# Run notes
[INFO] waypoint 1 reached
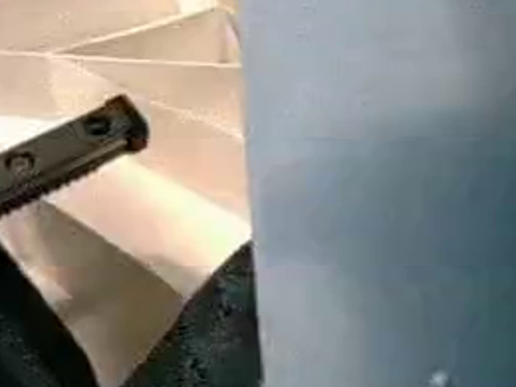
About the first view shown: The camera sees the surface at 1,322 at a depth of 7 inches.
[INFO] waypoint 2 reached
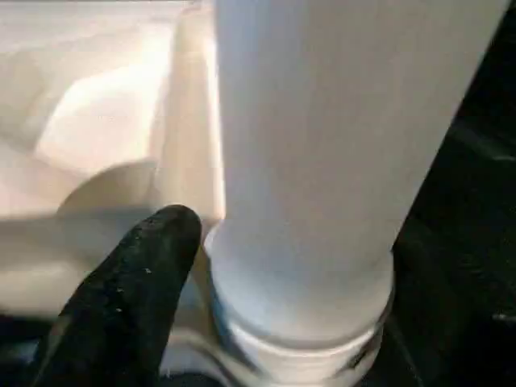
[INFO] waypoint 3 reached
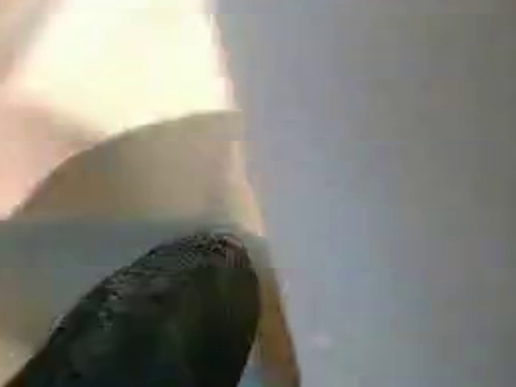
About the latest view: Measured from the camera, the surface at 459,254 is 2 inches away.
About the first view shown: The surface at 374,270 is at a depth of 2 inches.
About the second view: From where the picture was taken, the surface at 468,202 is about 7 inches away.
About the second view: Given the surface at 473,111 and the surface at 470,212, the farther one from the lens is the surface at 473,111.
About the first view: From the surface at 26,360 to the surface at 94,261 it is 4 inches.
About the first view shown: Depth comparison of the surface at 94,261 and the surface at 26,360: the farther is the surface at 94,261.
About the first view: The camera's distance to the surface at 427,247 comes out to 2 inches.
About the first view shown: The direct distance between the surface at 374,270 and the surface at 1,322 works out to 6 inches.
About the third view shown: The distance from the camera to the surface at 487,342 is 2 inches.
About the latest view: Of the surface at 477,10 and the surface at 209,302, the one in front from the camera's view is the surface at 477,10.
